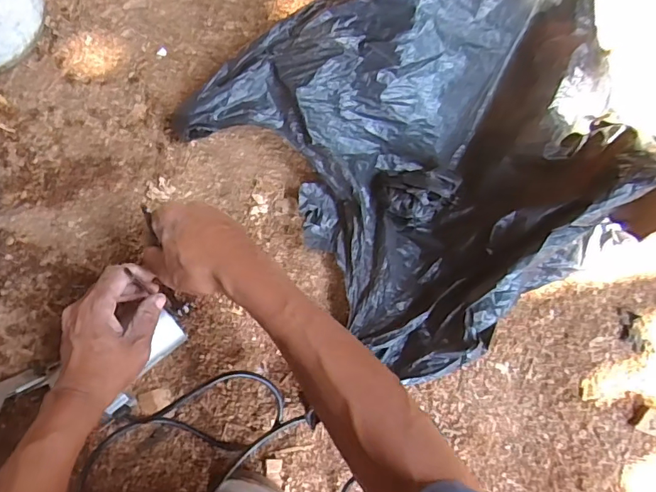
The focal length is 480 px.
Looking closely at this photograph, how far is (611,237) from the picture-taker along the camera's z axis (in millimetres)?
593

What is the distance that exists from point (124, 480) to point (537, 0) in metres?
0.693

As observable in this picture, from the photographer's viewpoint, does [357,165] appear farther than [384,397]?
Yes

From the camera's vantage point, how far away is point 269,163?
58.8 cm

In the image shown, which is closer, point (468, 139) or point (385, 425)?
point (385, 425)

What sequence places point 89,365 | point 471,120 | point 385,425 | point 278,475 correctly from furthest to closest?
point 471,120, point 278,475, point 89,365, point 385,425

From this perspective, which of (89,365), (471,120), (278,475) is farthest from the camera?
(471,120)

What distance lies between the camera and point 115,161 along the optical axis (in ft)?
1.743

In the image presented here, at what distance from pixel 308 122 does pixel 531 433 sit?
0.471 meters

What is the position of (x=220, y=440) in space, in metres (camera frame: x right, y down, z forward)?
(-0.127, 0.230, 0.539)

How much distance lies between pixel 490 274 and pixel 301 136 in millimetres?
255

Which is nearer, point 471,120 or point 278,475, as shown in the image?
point 278,475

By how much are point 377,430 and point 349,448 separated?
0.035m

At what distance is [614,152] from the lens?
1.808 ft

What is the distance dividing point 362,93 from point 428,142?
10.2cm

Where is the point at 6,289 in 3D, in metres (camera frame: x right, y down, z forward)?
(-0.354, 0.047, 0.485)

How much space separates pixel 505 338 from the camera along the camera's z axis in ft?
2.066

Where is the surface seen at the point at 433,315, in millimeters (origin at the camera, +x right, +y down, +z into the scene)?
(118, 82, 573)

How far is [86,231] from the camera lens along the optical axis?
0.515 meters

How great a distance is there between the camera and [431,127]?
0.583 m

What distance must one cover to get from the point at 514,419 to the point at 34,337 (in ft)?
1.921

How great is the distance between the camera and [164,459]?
0.515 metres

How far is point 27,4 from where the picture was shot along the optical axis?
1.554 ft
